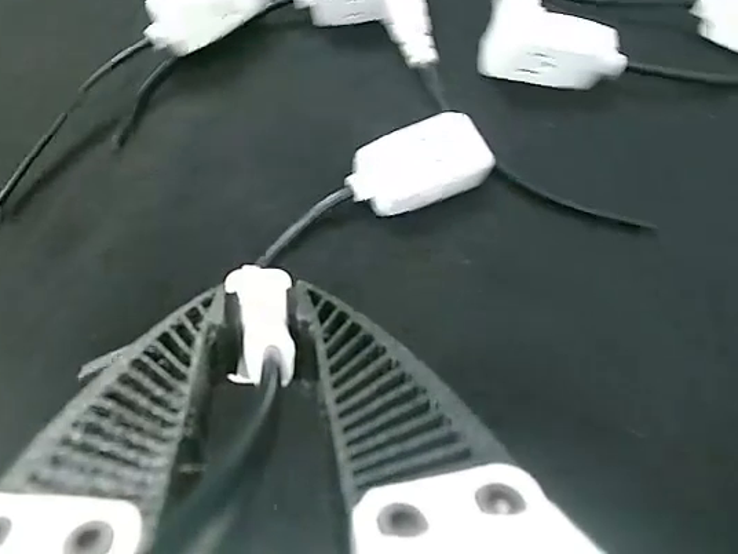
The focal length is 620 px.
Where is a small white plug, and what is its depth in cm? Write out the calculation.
Position in the image: (434, 160)
Endpoints: (353, 190), (483, 140)
Apparent span = √((483 − 353)² + (190 − 140)²) = 139 px
Actual span ≈ 5.8 cm
Distance = focal length × actual span ÷ apparent span = 620 × 5.8 ÷ 139 = 25.9 cm
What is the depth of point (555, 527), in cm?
7.5
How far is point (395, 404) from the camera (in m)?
0.096
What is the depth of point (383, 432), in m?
0.091
